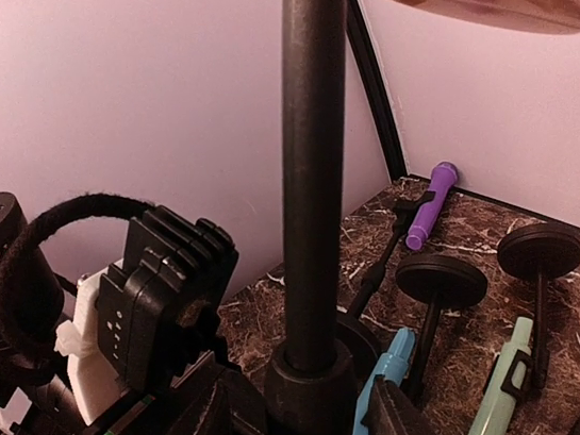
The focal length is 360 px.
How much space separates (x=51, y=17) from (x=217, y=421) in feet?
1.818

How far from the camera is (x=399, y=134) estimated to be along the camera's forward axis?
725mm

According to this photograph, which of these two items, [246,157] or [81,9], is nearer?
[81,9]

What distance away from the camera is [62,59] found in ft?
1.363

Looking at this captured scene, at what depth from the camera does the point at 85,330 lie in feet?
0.310

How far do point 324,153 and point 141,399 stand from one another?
12.1 cm

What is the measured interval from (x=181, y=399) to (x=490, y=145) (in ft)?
1.923

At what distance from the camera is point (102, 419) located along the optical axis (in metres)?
0.111

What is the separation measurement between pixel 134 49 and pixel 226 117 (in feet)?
0.606

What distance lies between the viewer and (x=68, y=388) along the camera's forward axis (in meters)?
0.131

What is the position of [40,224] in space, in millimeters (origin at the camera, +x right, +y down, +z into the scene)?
(-67, 2, 83)

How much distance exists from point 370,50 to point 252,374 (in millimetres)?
599

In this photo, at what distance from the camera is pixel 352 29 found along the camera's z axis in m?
0.620

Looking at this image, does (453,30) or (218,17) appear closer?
(453,30)

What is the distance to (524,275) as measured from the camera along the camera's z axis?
384mm

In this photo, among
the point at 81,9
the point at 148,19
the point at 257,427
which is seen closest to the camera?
the point at 257,427

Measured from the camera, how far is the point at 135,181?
525mm

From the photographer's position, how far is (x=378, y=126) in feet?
2.401

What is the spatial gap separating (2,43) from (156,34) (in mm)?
237

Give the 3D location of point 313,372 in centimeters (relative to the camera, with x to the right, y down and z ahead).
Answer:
(0.5, 3.6, 7.9)

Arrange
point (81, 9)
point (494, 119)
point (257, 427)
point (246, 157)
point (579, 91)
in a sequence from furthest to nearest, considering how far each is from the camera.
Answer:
point (246, 157) → point (494, 119) → point (81, 9) → point (579, 91) → point (257, 427)

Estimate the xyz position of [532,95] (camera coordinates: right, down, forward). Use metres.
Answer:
(0.342, -0.173, 0.417)

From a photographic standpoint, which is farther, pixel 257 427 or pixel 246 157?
pixel 246 157
